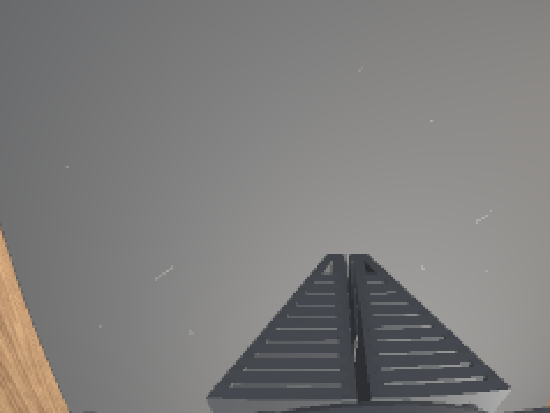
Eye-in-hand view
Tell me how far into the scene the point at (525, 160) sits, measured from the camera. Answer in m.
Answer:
0.473
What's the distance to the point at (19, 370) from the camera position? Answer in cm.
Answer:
140.7
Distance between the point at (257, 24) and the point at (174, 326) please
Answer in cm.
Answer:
28.7
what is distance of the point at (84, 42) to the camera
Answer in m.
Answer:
0.354
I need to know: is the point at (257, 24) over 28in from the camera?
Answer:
No.
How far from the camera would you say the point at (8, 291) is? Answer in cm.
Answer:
131.7
